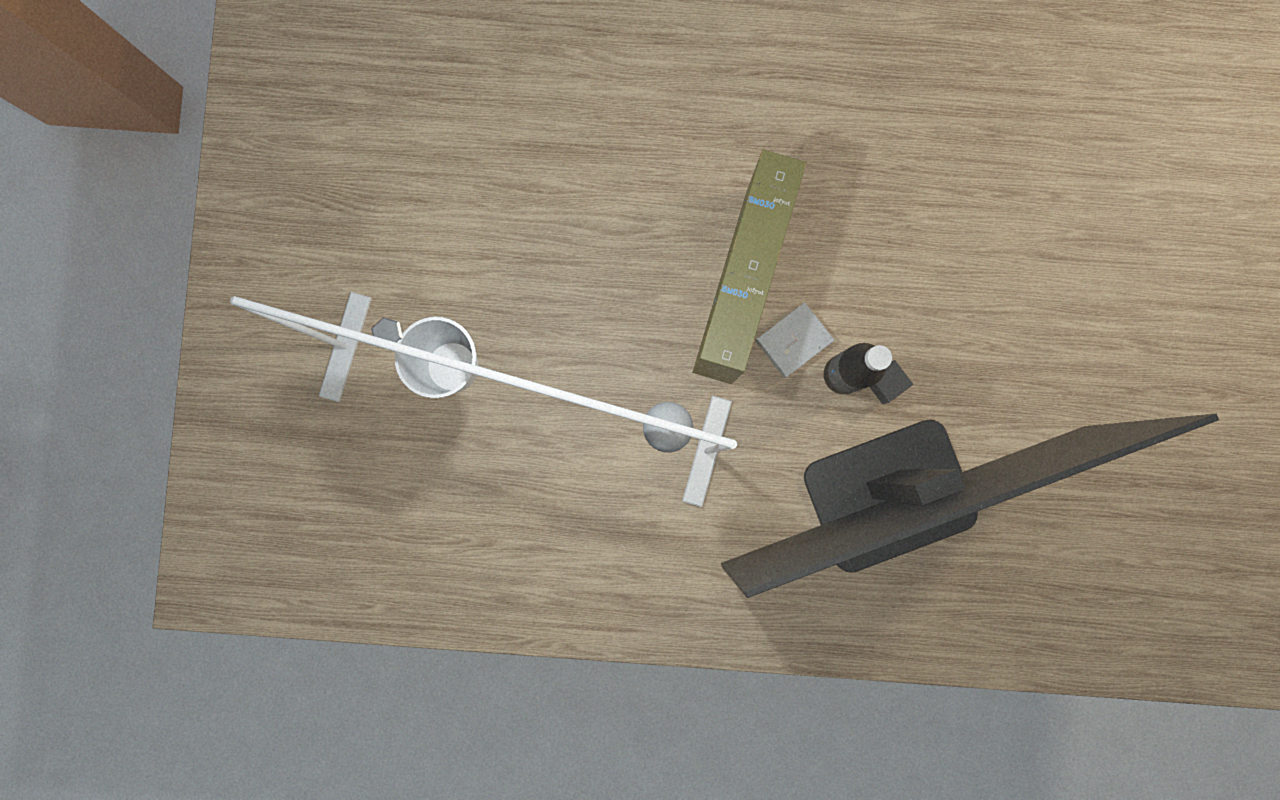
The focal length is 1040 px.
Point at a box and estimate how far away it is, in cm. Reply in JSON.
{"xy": [794, 340], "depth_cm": 150.2}
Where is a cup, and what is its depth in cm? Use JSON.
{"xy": [439, 343], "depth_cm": 122.2}
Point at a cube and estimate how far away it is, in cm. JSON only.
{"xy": [891, 383], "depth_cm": 148.1}
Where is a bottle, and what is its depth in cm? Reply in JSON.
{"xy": [856, 368], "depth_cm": 135.6}
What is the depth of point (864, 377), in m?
1.359
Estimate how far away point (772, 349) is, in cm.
150.1
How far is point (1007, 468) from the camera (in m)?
1.292
